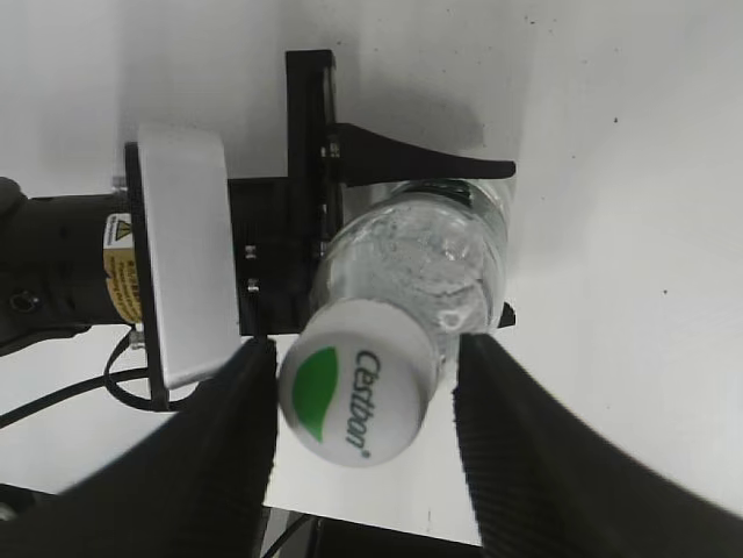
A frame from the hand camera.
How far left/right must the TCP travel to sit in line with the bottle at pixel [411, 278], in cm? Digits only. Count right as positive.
1.2
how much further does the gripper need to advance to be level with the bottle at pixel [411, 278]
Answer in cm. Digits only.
3.2
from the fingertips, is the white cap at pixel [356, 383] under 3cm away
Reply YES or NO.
YES.
